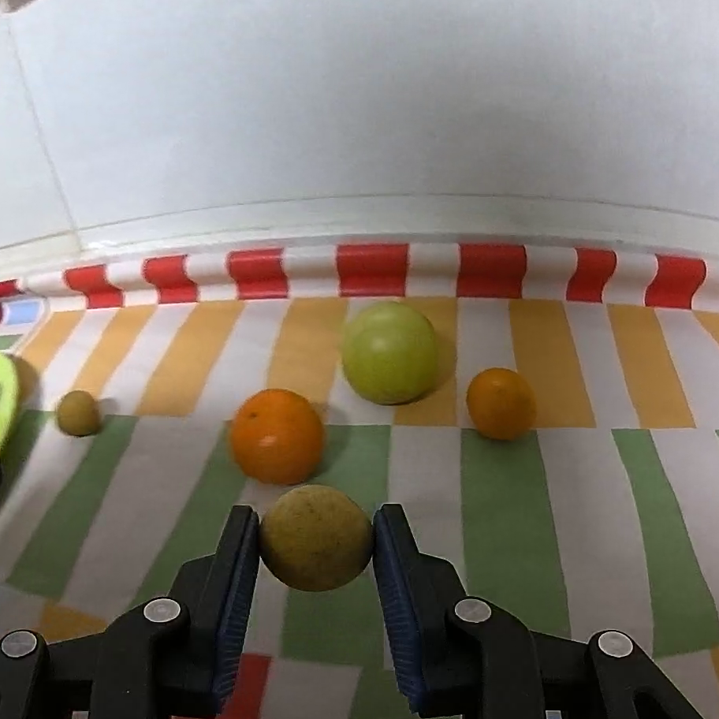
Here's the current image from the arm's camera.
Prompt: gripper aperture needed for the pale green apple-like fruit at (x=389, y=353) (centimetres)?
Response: 5 cm

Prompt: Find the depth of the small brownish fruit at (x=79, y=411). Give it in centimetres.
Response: 24 cm

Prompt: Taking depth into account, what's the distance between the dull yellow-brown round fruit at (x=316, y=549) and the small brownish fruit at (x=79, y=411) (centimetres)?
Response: 19 cm

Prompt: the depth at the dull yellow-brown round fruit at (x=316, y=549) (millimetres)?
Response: 106 mm

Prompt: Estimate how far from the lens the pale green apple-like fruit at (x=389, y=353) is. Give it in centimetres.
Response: 22 cm

